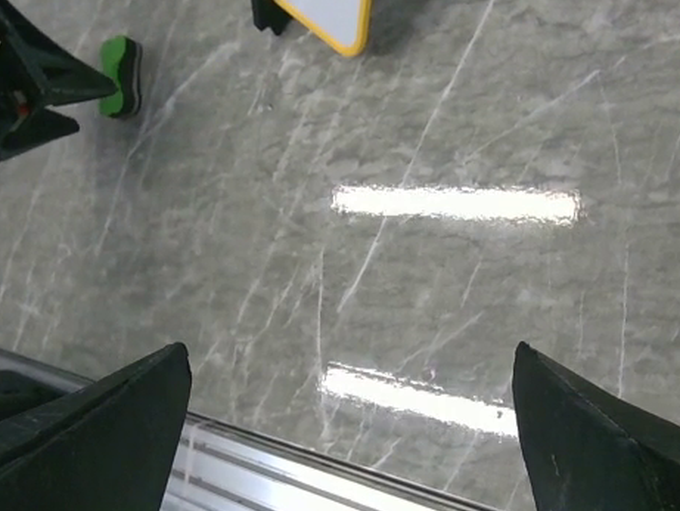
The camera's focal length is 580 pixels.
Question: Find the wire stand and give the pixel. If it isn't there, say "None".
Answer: None

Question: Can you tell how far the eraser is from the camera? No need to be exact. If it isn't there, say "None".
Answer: 22 in

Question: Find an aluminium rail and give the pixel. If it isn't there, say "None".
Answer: (372, 496)

